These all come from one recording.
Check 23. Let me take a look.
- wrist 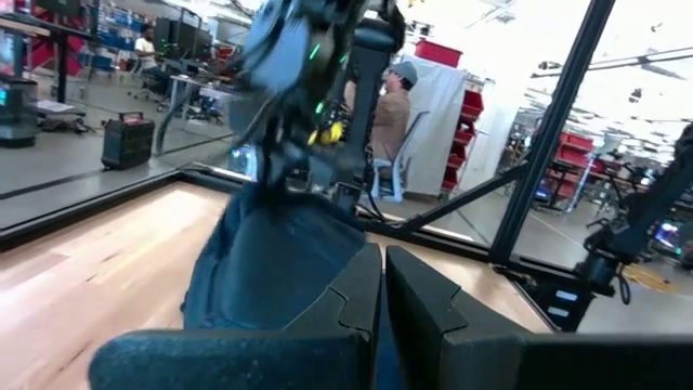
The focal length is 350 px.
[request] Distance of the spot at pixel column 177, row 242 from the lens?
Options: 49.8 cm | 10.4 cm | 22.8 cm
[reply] 49.8 cm
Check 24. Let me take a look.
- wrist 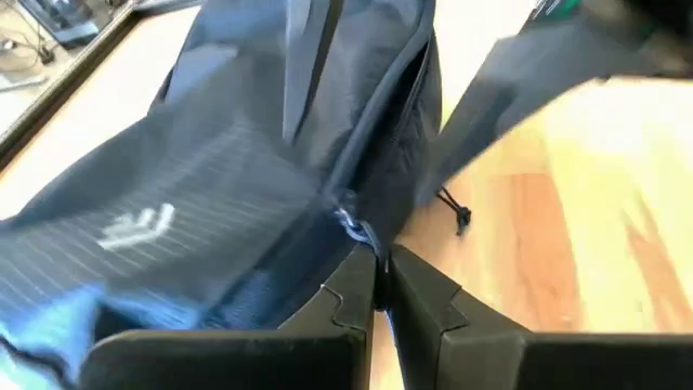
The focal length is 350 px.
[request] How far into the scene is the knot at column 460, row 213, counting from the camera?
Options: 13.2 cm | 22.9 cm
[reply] 22.9 cm
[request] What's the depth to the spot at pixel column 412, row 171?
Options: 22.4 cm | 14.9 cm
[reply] 14.9 cm
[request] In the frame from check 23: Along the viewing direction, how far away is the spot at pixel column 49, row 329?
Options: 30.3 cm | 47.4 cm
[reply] 30.3 cm
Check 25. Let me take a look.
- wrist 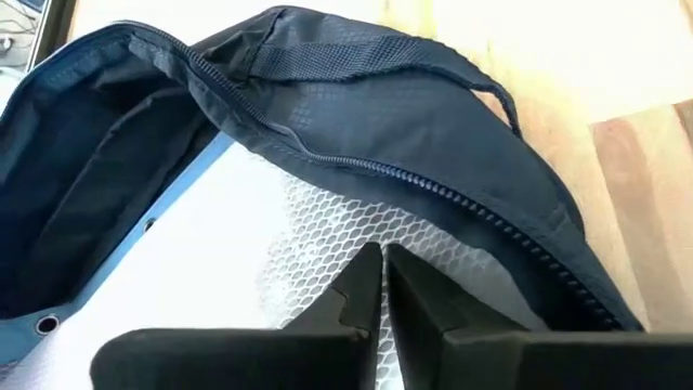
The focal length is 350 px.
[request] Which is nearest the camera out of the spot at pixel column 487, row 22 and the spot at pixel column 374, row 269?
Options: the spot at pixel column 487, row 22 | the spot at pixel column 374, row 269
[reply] the spot at pixel column 374, row 269
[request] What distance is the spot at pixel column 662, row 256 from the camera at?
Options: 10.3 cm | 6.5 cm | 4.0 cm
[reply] 10.3 cm
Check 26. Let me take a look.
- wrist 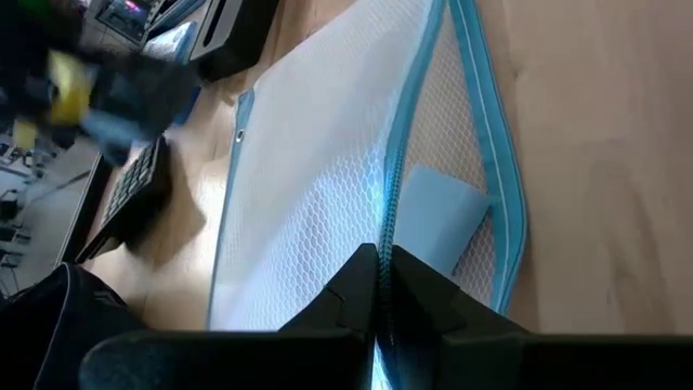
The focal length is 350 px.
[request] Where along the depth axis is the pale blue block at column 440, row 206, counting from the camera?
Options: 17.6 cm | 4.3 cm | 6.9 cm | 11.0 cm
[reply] 17.6 cm
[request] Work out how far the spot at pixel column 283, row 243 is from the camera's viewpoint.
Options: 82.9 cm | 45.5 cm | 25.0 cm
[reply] 25.0 cm
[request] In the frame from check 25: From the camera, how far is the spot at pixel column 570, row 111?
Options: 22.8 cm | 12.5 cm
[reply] 12.5 cm
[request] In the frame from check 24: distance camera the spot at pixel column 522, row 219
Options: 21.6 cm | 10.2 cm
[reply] 21.6 cm
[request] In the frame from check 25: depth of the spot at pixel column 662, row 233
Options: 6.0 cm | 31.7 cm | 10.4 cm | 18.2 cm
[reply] 10.4 cm
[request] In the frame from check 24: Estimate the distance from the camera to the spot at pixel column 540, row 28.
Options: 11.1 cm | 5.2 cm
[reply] 11.1 cm
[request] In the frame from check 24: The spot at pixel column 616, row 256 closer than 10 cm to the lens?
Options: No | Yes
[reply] No
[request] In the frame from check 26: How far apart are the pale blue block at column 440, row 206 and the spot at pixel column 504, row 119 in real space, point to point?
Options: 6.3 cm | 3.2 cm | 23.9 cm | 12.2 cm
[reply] 6.3 cm
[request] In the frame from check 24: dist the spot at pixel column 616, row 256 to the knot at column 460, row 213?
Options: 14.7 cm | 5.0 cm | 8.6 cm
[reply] 8.6 cm
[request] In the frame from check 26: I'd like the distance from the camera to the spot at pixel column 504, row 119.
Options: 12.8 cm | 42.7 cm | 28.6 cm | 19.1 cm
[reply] 19.1 cm
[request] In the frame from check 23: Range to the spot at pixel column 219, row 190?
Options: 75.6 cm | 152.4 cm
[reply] 75.6 cm
